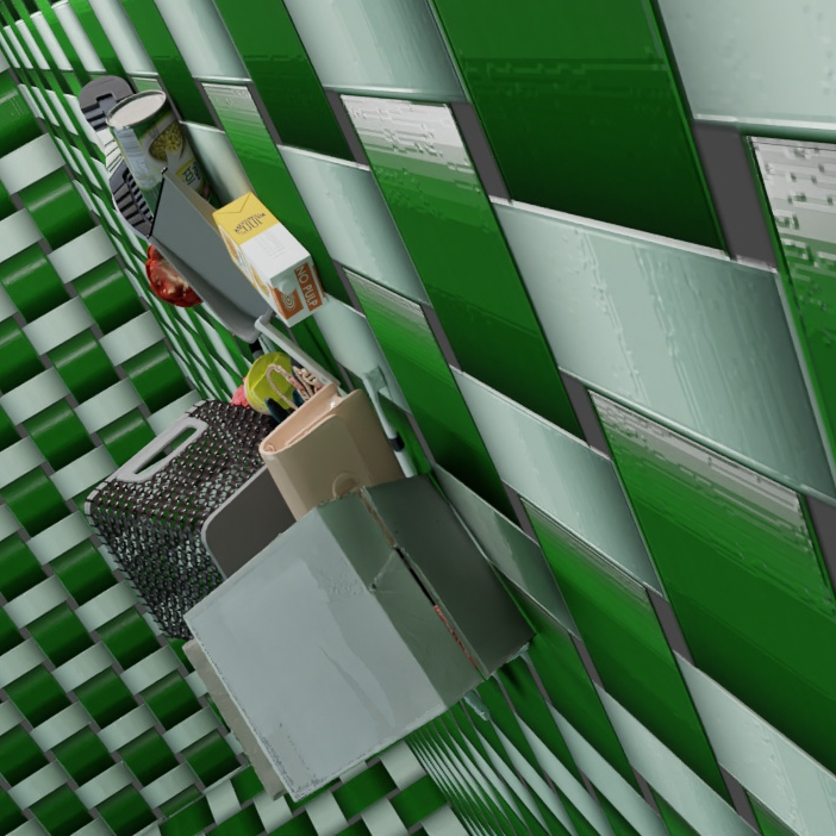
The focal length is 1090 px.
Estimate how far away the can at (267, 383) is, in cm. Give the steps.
Endpoints: (270, 352), (270, 414)
Actual span ~ 7.4 cm
Span in the image = 414 - 352 = 62 px
Depth = focal length * actual span / span in the image = 1090 * 7.4 / 62 = 130.1 cm
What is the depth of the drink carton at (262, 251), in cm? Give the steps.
Endpoints: (228, 203), (315, 311)
Actual span ~ 12.1 cm
Span in the image = sqrt((315 - 228)**2 + (311 - 203)**2) = 139 px
Depth = focal length * actual span / span in the image = 1090 * 12.1 / 139 = 94.9 cm
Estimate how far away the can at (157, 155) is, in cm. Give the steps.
Endpoints: (154, 90), (203, 198)
Actual span ~ 12.2 cm
Span in the image = sqrt((203 - 154)**2 + (198 - 90)**2) = 119 px
Depth = focal length * actual span / span in the image = 1090 * 12.2 / 119 = 111.7 cm
